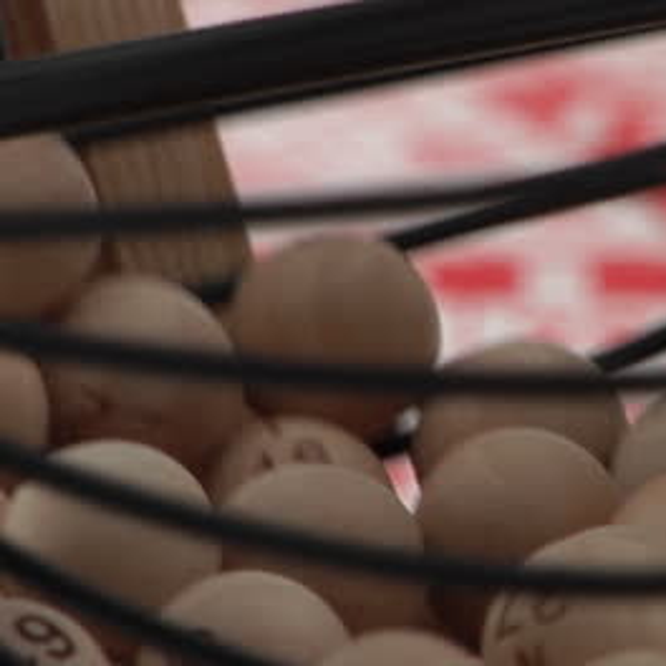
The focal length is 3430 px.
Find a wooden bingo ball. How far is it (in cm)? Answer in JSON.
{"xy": [508, 508], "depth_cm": 35.9}
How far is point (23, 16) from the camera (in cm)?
41.4
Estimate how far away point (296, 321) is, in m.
0.394
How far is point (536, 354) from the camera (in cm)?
40.4
